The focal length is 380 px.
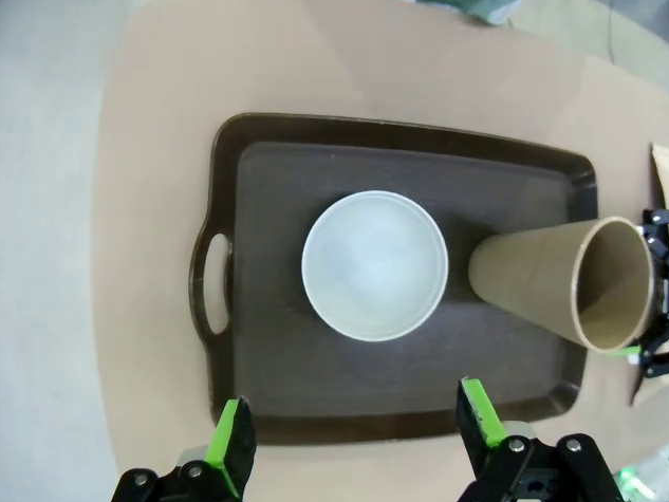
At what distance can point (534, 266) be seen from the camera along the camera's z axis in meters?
0.262

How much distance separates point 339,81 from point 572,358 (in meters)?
0.431

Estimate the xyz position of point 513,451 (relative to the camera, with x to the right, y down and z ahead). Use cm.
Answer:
(4.9, 5.5, 8.8)

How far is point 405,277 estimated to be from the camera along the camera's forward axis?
0.338 m

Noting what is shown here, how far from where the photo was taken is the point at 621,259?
0.815 ft

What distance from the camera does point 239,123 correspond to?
317 mm

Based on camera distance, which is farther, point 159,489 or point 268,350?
point 268,350

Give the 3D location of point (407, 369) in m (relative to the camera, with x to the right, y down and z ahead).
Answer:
(0.073, 0.117, 0.365)

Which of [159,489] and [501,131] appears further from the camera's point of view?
[501,131]

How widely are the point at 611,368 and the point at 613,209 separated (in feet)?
0.775

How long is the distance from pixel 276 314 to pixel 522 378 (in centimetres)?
30.2

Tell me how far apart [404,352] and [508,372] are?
0.476 feet

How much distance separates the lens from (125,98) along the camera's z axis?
29.0cm

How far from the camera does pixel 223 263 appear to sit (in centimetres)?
31.9

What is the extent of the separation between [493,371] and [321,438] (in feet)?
0.674

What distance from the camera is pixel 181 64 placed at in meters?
0.302

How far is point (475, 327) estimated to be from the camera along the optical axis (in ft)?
1.258

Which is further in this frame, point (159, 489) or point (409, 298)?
point (409, 298)

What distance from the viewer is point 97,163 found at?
11.31 inches

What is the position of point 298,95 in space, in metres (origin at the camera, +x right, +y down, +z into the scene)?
(-0.032, -0.142, 0.330)

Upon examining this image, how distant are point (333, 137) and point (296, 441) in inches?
10.98
